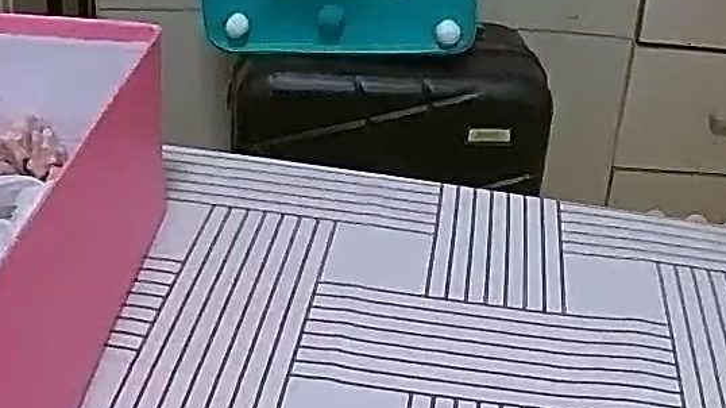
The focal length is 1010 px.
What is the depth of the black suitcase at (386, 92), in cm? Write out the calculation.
True span ~ 35.5 cm
Endpoints: (234, 71), (555, 116)
Span in pixels = sqrt((555 - 234)**2 + (116 - 71)**2) = 324 px
Distance from the camera = focal length * true span / span in pixels = 1010 * 35.5 / 324 = 110.7 cm
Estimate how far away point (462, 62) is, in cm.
109.9
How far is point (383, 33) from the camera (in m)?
1.07
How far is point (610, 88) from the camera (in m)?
1.32
